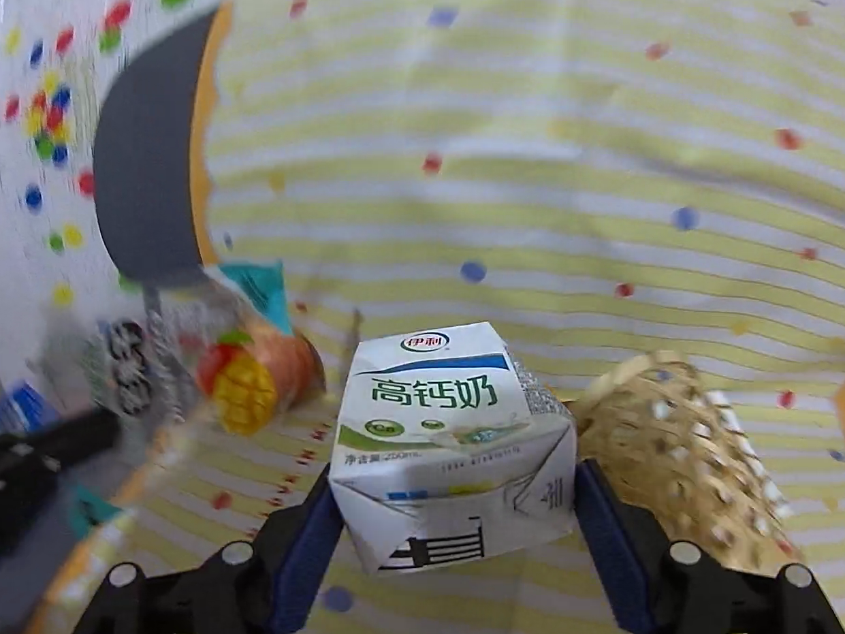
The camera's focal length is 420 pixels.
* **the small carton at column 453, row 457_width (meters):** 0.06
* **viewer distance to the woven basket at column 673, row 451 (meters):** 0.16
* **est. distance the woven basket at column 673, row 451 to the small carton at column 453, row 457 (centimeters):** 12
